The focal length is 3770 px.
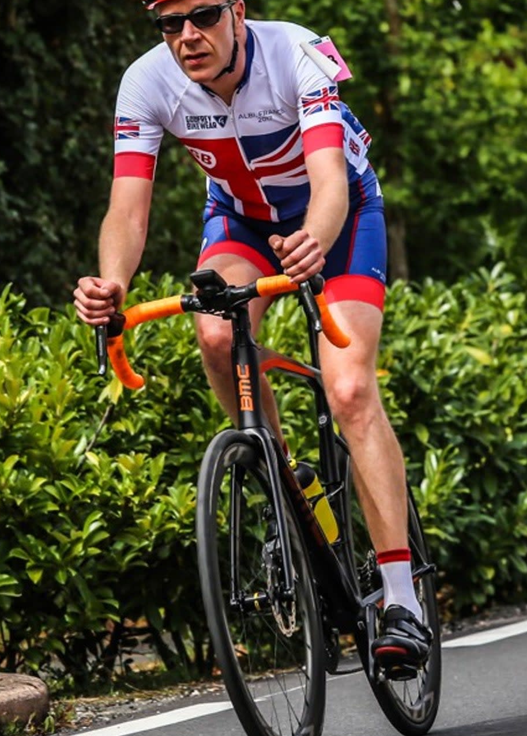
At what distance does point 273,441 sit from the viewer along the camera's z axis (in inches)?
383

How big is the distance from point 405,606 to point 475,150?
27.1 meters

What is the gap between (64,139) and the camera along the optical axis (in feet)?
82.8

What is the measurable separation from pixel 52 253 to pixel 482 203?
14377mm

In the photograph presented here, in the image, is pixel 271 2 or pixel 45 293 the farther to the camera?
pixel 271 2

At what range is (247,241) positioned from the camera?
1094 cm

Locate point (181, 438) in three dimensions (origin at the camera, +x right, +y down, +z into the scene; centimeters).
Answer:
(-31, 26, 1415)

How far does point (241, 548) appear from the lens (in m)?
9.53

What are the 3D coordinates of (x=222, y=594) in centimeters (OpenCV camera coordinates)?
(-10, 55, 916)

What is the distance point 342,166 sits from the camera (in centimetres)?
989

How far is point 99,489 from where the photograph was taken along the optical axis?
13117 millimetres

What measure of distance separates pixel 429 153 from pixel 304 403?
75.4 feet

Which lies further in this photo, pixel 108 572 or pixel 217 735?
pixel 108 572

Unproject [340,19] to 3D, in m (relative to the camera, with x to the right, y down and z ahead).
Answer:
(0.78, -3.54, 38.34)

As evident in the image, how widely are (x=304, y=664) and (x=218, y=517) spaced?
408 cm

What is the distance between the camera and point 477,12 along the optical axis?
38.9 metres

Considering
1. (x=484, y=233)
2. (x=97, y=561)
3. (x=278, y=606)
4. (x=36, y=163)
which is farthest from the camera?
(x=484, y=233)

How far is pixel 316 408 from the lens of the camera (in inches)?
451

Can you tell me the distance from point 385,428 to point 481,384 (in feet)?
21.7

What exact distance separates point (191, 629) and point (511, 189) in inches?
935

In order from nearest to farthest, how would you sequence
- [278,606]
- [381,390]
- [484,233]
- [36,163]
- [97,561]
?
[278,606]
[97,561]
[381,390]
[36,163]
[484,233]

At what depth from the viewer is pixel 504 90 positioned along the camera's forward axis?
39.7 m

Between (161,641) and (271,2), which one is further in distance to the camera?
(271,2)
